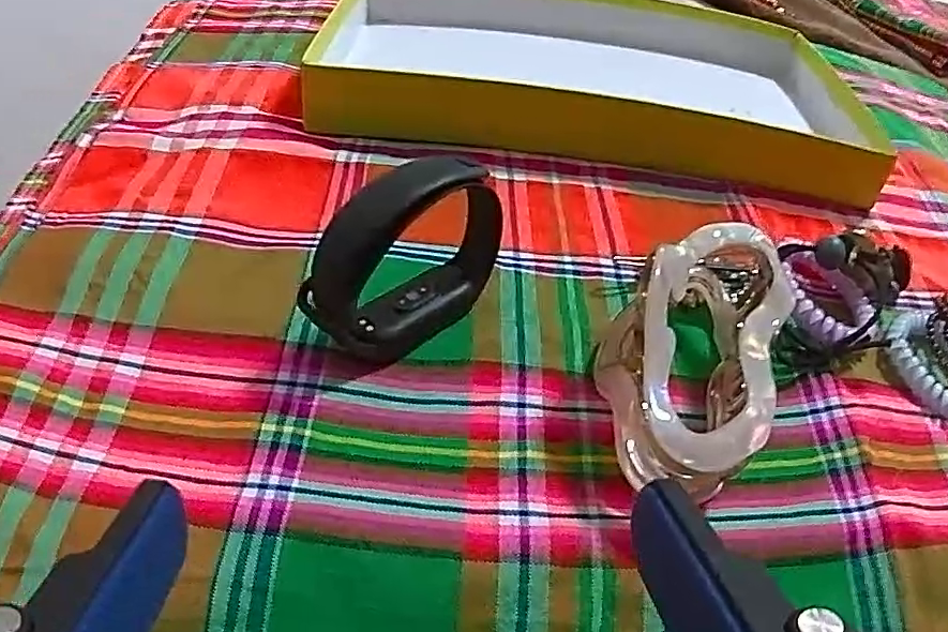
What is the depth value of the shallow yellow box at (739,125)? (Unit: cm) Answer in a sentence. The z-distance from the camera to the shallow yellow box at (739,125) is 24.3 centimeters.
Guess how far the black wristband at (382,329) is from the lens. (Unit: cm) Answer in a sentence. The estimated depth of the black wristband at (382,329) from the camera is 19.0 centimeters.
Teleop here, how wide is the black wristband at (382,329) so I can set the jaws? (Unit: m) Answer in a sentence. A gripper closing on the black wristband at (382,329) needs an opening of about 0.062 meters.
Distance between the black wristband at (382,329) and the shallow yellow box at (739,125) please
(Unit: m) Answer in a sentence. Measured in 3D, the distance from the black wristband at (382,329) to the shallow yellow box at (739,125) is 0.176 meters.
